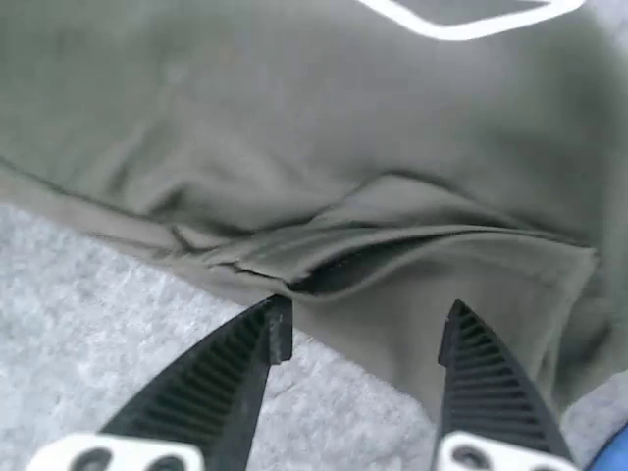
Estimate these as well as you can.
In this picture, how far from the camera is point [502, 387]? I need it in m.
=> Looks like 0.092 m.
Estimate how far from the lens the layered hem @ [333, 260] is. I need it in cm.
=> I'd say 15.0 cm.
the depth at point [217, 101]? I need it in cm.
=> Depth: 13.7 cm.
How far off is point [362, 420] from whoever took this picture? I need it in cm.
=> I'd say 18.7 cm.
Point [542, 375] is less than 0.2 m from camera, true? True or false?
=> true
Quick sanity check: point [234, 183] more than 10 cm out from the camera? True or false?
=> true
